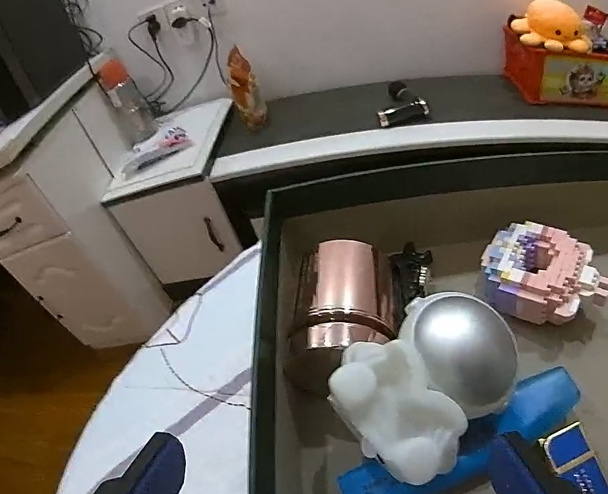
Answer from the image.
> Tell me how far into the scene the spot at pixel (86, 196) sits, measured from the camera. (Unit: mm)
Approx. 922 mm.
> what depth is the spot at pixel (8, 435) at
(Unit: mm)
Approx. 1067 mm.
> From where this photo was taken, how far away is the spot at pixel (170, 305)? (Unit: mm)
Approx. 1237 mm.
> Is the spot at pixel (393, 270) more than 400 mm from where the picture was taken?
Nope.
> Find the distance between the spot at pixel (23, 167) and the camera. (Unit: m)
Approx. 0.716 m.
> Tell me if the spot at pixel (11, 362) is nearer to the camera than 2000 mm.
Yep.
